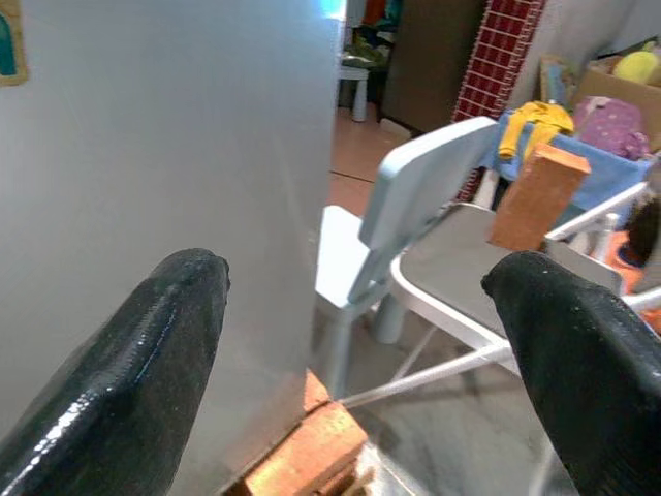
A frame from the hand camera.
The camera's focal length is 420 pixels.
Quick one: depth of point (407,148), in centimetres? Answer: Relative to the camera, point (407,148) sits at a depth of 60.2 centimeters.
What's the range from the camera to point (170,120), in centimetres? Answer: Point (170,120) lies at roughly 26.4 centimeters from the camera.
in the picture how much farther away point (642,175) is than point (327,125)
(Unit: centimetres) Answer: Compared with point (327,125), point (642,175) is farther from the lens by 87.9 centimeters.
